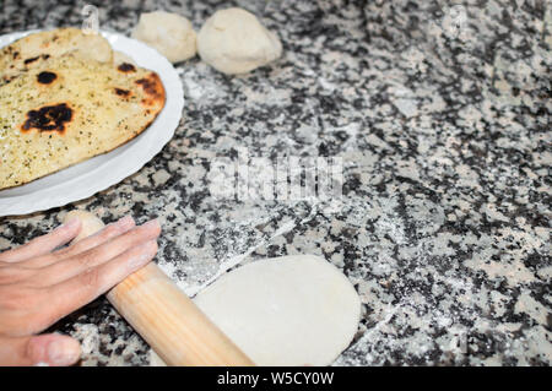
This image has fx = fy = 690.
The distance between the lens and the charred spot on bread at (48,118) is 582 millimeters.
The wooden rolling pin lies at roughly 472 millimeters from the camera.
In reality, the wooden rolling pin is 41 millimeters wide.
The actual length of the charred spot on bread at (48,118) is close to 44 millimeters.
